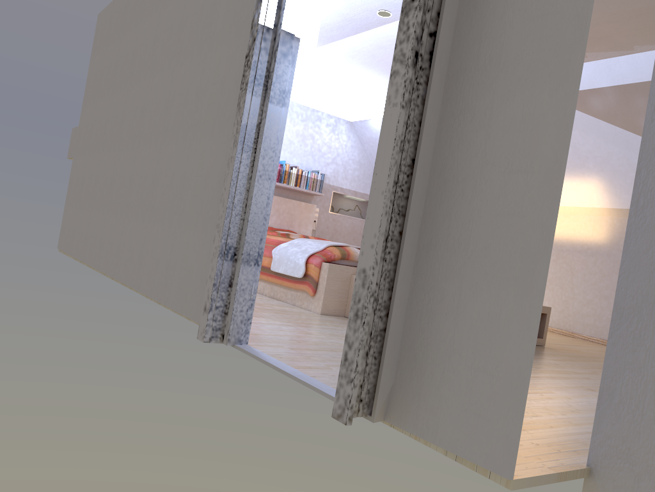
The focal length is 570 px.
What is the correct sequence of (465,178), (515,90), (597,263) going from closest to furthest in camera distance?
(515,90) < (465,178) < (597,263)

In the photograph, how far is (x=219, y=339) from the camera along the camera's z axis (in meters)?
2.33

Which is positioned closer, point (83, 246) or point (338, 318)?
point (338, 318)

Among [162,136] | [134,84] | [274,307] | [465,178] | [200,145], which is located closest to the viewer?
[465,178]

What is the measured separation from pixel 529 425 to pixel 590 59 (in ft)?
12.8

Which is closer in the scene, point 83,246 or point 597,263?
point 83,246

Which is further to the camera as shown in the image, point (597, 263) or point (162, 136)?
point (597, 263)

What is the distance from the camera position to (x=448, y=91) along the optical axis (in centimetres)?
163

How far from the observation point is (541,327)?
439cm

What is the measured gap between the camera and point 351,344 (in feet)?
5.09

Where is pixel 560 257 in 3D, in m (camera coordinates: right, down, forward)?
(2.43, 0.12, 5.92)

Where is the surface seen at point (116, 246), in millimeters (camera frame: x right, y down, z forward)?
(-1509, 7, 4061)

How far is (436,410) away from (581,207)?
4.89 metres

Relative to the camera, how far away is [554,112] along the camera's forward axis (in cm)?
134

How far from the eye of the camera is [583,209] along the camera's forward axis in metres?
5.74

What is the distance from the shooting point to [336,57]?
18.9 ft

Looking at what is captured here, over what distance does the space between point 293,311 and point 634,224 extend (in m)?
2.59

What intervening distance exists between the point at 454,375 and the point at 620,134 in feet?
14.3

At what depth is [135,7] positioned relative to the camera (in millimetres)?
4589

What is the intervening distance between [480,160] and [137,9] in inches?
155

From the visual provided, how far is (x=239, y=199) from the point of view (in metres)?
2.33

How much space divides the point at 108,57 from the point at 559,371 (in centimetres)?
449

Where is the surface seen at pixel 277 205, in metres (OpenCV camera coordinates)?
(-0.61, -0.50, 7.01)
